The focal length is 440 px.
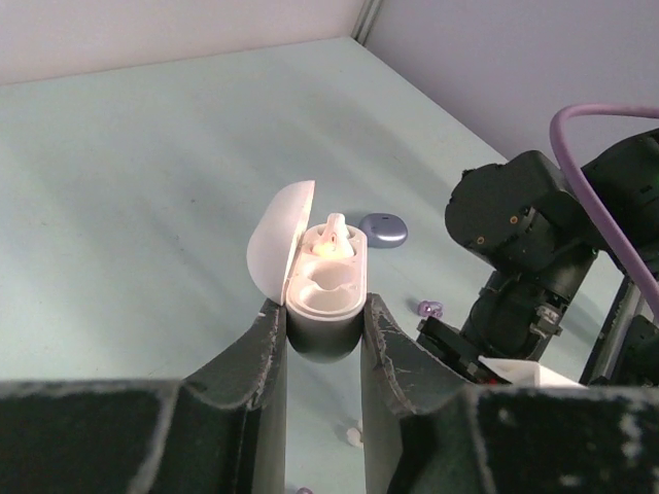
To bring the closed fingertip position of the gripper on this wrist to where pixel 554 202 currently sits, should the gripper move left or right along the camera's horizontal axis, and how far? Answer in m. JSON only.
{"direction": "right", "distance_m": 0.125}

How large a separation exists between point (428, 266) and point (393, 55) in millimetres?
594

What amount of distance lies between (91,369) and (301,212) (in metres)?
0.30

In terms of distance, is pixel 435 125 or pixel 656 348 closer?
pixel 656 348

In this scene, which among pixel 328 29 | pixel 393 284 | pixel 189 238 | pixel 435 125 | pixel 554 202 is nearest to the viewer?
pixel 554 202

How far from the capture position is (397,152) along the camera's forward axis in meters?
0.72

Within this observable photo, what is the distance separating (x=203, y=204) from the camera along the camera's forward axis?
50.5cm

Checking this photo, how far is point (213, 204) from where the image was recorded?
0.51 meters

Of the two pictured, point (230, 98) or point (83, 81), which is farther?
point (230, 98)

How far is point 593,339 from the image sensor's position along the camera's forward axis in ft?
1.96

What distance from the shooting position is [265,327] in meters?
0.11

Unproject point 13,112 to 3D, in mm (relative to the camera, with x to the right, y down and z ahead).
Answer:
(-352, -150, 495)

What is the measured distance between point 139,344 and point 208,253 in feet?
0.39

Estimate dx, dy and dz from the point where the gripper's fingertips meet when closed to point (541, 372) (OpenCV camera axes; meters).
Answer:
(0.136, 0.062, 0.133)

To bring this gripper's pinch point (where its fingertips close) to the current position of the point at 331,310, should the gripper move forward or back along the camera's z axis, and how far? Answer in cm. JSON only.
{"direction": "back", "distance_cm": 2.4}

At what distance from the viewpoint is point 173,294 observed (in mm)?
420

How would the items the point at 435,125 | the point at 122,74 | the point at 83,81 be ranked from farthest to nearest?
the point at 435,125 > the point at 122,74 > the point at 83,81

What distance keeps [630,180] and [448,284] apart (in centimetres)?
32.2

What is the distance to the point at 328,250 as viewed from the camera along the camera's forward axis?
0.456ft

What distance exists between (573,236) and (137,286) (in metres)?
0.36

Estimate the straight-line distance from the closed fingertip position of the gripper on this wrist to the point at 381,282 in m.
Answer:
0.38

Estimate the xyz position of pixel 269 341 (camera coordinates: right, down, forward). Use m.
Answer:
(-0.014, 0.021, 0.101)

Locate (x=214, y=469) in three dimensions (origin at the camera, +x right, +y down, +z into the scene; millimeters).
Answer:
(-13, 26, 51)

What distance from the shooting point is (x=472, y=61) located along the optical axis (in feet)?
2.83

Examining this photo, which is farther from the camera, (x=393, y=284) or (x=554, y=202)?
(x=393, y=284)

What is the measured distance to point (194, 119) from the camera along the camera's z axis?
593 millimetres

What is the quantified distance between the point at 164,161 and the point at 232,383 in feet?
1.64
